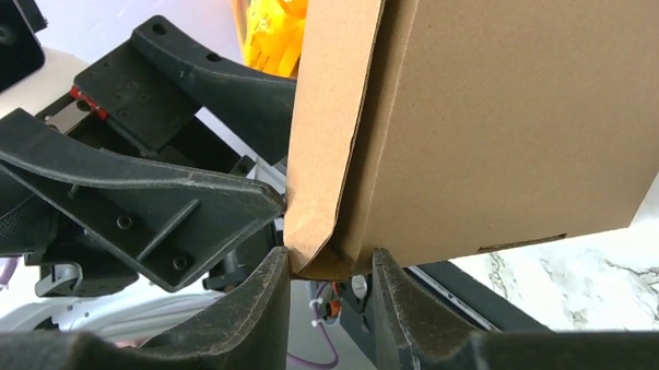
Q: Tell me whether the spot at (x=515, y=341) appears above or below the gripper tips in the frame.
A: below
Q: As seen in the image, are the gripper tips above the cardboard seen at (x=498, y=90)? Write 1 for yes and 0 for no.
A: 0
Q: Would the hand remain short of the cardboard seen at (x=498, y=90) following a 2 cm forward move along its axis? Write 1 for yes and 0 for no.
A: 1
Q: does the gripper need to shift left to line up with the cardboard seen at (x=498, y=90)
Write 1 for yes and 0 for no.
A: 0
